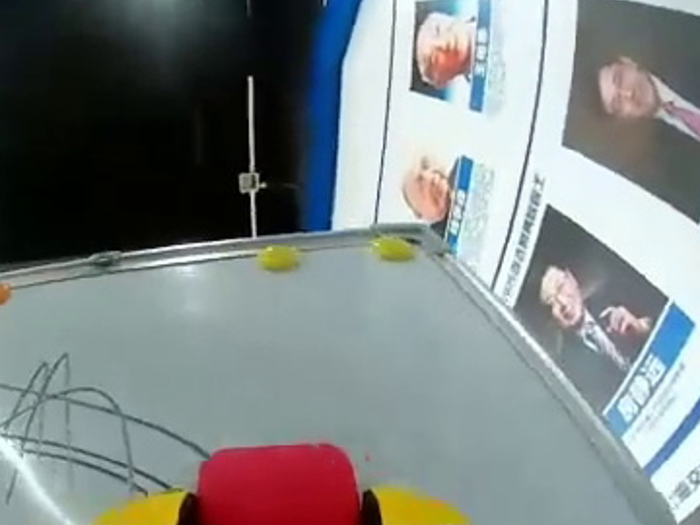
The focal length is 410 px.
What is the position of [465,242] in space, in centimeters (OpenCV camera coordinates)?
(17.7, -3.4, 60.8)

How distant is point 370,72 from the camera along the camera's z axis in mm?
906

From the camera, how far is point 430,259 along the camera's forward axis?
28.8 centimetres

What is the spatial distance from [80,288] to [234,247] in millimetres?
110

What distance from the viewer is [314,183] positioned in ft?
4.492

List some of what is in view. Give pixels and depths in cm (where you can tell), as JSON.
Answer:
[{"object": "whiteboard", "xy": [234, 364], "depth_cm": 17.9}, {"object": "dark glass wall", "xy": [39, 53]}]

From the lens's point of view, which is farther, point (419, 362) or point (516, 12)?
point (516, 12)

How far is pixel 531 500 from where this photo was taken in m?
0.126

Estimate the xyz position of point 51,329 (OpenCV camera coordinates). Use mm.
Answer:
(-168, 35, 184)

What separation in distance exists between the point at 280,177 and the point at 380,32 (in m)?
1.016

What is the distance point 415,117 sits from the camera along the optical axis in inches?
28.14

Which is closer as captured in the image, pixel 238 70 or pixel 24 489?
pixel 24 489

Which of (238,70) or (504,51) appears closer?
(504,51)

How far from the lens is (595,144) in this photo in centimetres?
35.5

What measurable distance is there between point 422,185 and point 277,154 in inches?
44.00

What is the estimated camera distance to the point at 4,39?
101.7 cm

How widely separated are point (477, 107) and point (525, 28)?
0.151m

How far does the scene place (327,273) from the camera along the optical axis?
26.0 centimetres
